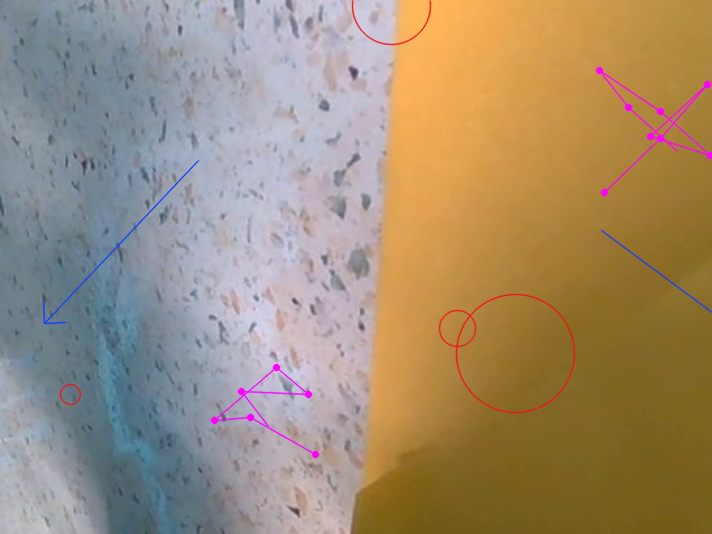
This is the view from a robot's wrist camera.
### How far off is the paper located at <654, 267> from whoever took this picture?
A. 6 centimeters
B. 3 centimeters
A

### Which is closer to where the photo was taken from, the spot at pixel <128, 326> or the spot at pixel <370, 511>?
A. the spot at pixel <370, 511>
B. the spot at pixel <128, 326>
A

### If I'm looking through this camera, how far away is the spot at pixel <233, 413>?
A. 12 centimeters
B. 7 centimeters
A

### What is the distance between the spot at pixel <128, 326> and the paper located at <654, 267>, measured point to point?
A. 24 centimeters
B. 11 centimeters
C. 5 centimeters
B

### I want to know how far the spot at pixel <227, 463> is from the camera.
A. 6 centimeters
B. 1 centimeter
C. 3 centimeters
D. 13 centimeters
D

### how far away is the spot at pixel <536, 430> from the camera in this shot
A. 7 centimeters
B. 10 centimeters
A

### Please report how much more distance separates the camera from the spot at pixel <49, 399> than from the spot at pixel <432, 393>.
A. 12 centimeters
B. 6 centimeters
A

